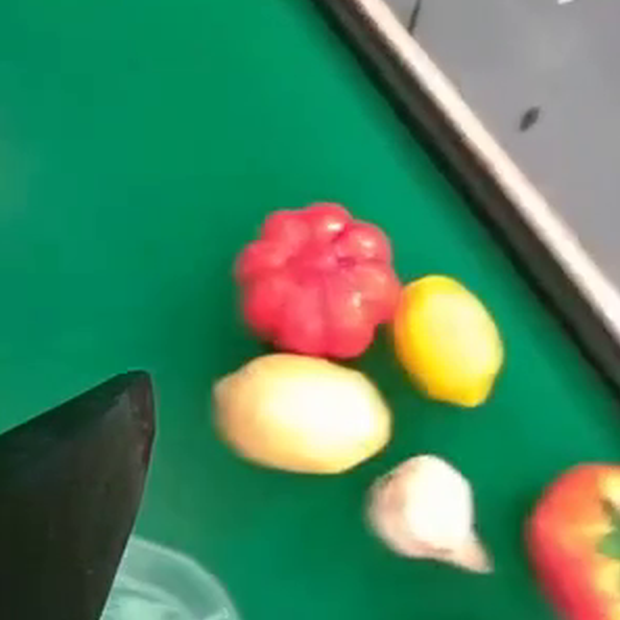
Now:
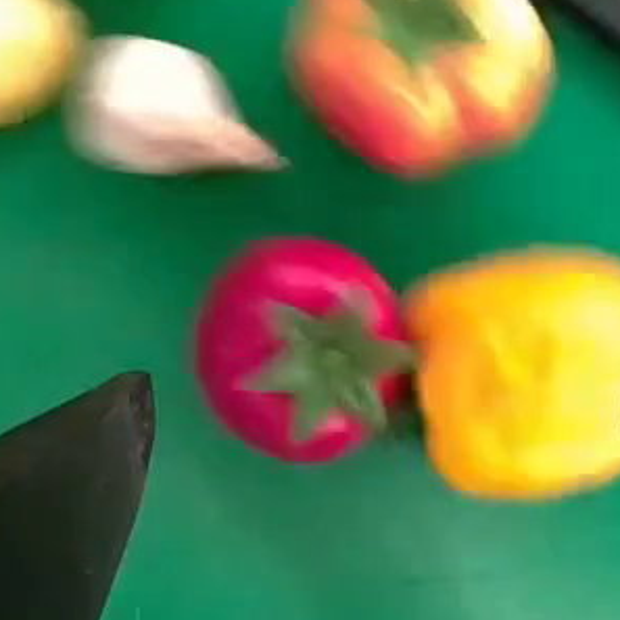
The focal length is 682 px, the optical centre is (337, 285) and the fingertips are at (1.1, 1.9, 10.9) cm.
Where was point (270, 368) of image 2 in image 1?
out of view
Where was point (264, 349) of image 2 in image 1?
out of view
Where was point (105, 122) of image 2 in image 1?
[396, 517]
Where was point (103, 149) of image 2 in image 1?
[384, 531]
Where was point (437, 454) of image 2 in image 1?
out of view
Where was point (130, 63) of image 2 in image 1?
[426, 483]
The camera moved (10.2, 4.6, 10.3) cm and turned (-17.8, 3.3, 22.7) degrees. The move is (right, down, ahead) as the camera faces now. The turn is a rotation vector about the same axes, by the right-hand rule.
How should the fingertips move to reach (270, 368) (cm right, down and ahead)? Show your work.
In image 1: out of view, so can't triangulate
Depth by eye ≈ 19.3 cm
Right of the camera = (x - centre x) * depth / focal length = (270 - 337) * 19.3 / 682 = -1.9 cm
Down from the camera = (y - centre y) * depth / focal length = (368 - 285) * 19.3 / 682 = 2.3 cm
Offset = (right, down, depth) - fingertips = (-1.9, 2.3, 19.3) - (1.1, 1.9, 10.9) = (-3.0, 0.4, 8.4) cm
Is that point where the fingertips would close? no
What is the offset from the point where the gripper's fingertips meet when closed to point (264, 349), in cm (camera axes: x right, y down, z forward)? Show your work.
In image 1: out of view, so can't triangulate
Depth by eye ≈ 19.5 cm
Right of the camera = (x - centre x) * depth / focal length = (264 - 337) * 19.5 / 682 = -2.1 cm
Down from the camera = (y - centre y) * depth / focal length = (349 - 285) * 19.5 / 682 = 1.8 cm
Offset = (right, down, depth) - fingertips = (-2.1, 1.8, 19.5) - (1.1, 1.9, 10.9) = (-3.2, -0.1, 8.6) cm
Is that point where the fingertips would close? no
